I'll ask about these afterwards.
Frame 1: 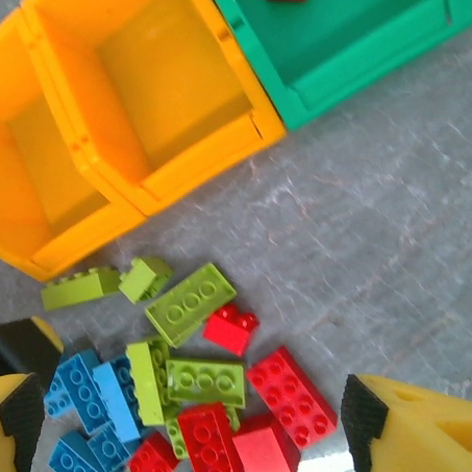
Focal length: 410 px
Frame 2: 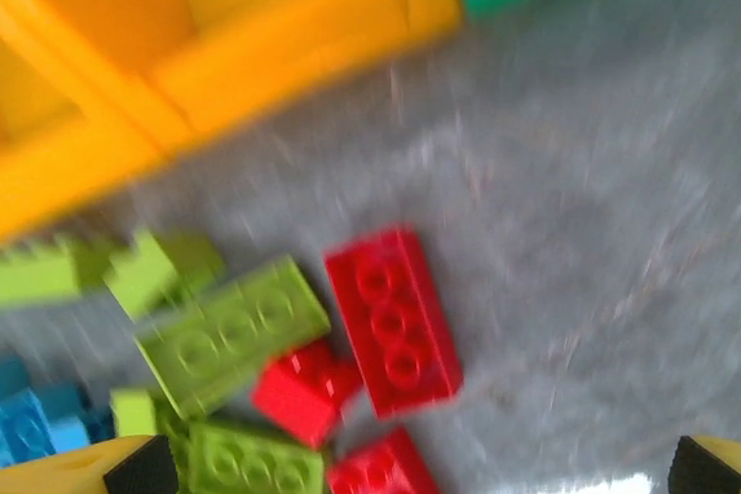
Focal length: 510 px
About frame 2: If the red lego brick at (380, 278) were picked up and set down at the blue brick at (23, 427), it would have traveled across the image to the left.
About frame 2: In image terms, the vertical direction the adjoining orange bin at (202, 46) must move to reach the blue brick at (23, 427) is down.
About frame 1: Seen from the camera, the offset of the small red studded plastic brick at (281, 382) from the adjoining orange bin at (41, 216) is 8 inches right, 5 inches down and 4 inches back.
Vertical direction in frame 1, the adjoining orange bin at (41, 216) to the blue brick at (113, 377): down.
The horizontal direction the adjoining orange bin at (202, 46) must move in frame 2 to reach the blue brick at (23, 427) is left.
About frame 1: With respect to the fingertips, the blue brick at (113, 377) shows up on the left side of the frame.
